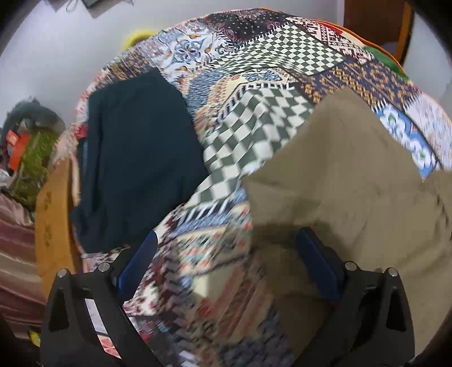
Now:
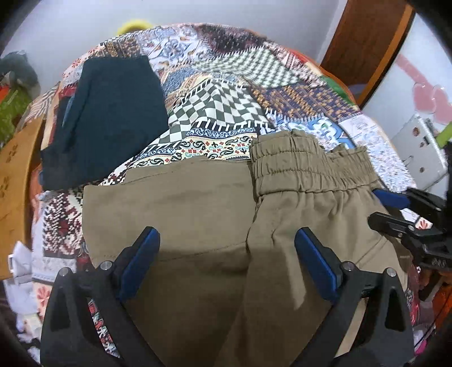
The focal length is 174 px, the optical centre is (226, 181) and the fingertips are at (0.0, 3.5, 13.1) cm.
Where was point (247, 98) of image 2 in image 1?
[300, 102]
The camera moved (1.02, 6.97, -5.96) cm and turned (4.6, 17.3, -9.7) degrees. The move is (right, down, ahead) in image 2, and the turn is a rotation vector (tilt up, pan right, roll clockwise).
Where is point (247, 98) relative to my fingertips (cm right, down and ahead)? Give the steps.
Same point in image 1: (300, 102)
Lens distortion: noticeable, but triangulation still works here
With the camera's turn undone = (300, 102) rotated by (-4.6, -17.3, 9.7) degrees = (252, 132)
Parallax in y = 132 − 98 = 34 px
Pixels from centre = 132 − 181 = -49 px
Depth = (focal length × move down − pixels from centre × move ahead) / parallax = (174 × 6.97 − (-49) × (-5.96)) / 34 = (1212.78 − 292.04) / 34 = 920.74 / 34 = 27.1 cm
Right of the camera ≈ 3.4 cm
Down from the camera ≈ -14.4 cm
Offset = (right, down, depth) − fingertips = (3.4, -14.4, 27.1) − (0.0, 3.5, 13.1) = (3.4, -17.9, 14.0) cm
Between the fingers? no
